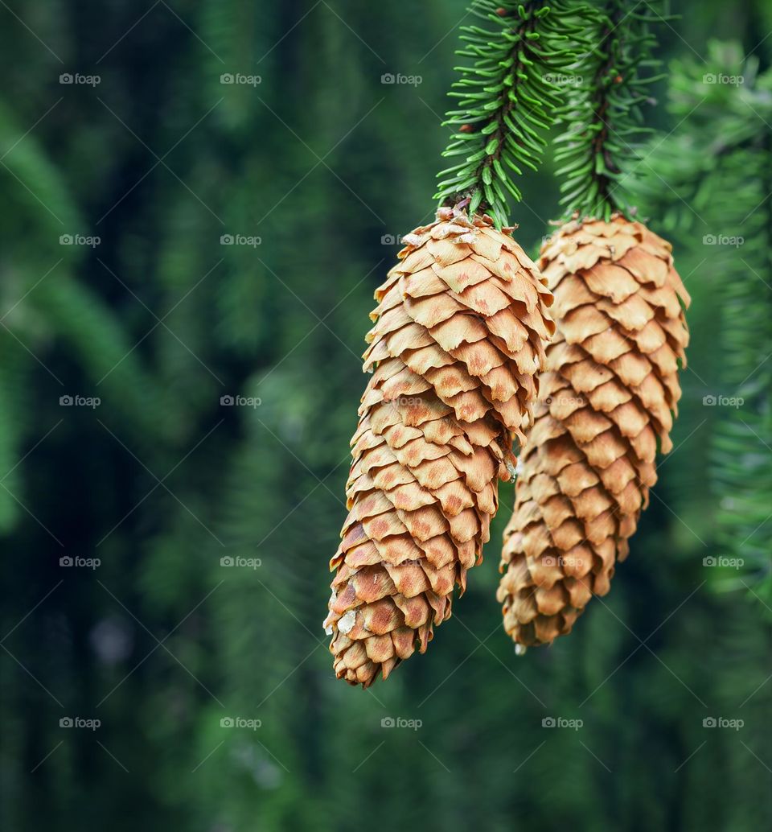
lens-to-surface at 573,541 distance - 37.8cm
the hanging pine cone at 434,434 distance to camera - 33.5cm
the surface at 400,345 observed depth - 34.1cm
